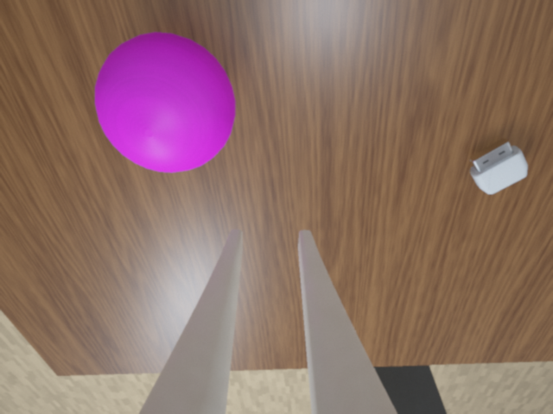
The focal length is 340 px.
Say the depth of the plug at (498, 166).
18.5 cm
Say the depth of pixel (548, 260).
24.0 cm
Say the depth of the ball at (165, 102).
12.1 cm
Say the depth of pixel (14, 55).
16.3 cm
